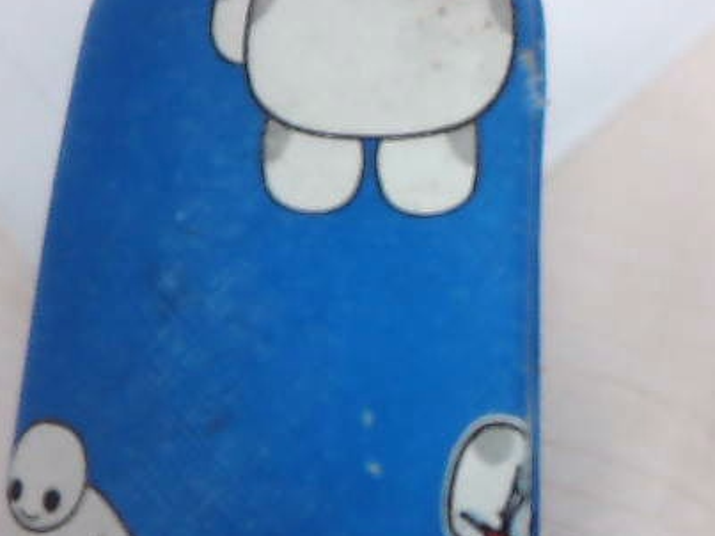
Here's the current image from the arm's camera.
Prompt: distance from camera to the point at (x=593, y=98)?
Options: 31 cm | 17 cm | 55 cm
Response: 17 cm

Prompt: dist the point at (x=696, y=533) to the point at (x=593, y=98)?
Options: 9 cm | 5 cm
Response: 9 cm

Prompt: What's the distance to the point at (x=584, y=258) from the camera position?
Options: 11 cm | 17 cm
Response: 17 cm

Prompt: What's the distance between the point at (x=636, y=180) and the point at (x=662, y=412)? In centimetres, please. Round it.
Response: 5 cm

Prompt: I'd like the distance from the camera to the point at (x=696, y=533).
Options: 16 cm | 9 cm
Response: 16 cm

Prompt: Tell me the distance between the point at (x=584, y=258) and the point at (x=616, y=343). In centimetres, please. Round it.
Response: 2 cm

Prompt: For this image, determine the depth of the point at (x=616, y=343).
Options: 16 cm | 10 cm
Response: 16 cm

